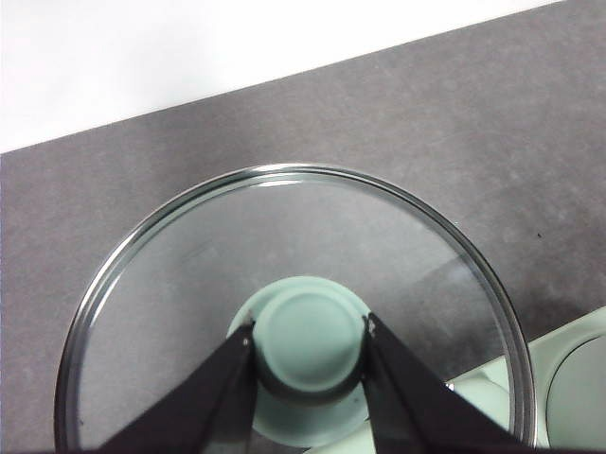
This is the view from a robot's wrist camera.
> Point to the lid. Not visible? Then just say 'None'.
<285, 313>
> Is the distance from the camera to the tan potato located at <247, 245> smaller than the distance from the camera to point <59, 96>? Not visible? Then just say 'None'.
None
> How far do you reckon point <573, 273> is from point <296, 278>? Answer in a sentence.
That's roughly 41.3 cm.
